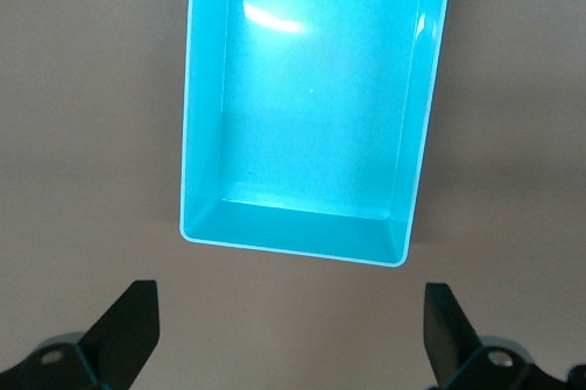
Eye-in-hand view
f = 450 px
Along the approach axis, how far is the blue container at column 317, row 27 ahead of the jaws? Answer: 372 mm
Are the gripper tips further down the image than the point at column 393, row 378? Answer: no
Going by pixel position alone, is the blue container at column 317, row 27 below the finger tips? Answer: no
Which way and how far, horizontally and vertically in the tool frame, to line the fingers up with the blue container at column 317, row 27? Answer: right 7 mm, up 158 mm
